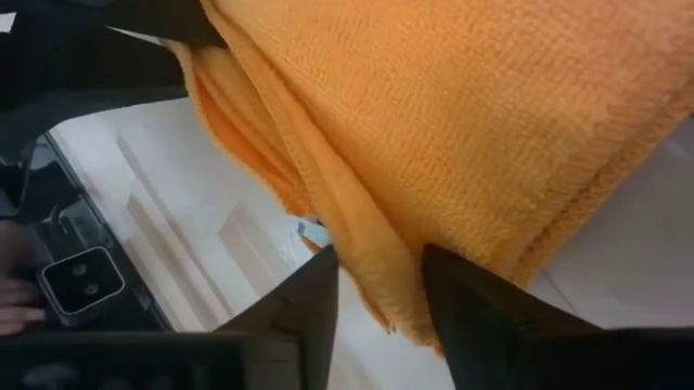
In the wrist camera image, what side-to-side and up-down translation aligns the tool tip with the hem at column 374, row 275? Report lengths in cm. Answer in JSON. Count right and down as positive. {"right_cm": -0.3, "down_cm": 0.1}
